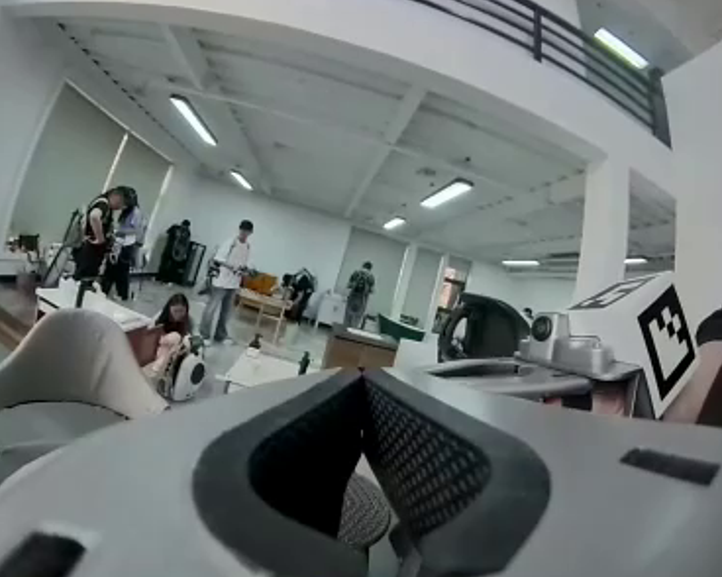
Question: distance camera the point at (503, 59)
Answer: about 141 centimetres

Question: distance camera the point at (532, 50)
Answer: about 159 centimetres

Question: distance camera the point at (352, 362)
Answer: about 342 centimetres

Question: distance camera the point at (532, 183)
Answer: about 295 centimetres

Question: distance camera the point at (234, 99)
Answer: about 234 centimetres

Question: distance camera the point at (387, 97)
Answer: about 210 centimetres

